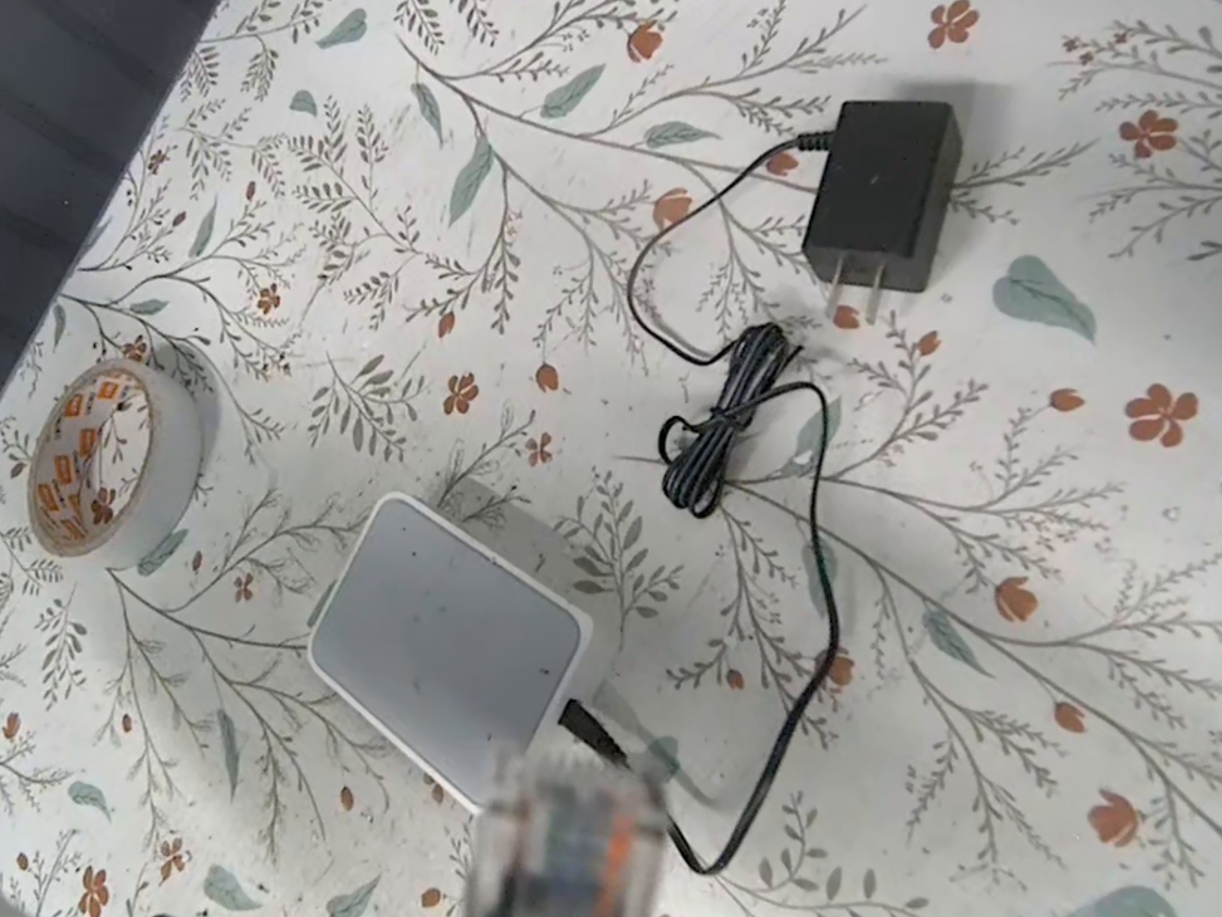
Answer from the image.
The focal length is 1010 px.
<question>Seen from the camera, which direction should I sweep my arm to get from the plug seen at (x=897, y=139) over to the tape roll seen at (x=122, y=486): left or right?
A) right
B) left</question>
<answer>B</answer>
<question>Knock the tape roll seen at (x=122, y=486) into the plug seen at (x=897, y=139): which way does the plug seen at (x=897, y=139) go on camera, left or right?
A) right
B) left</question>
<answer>A</answer>
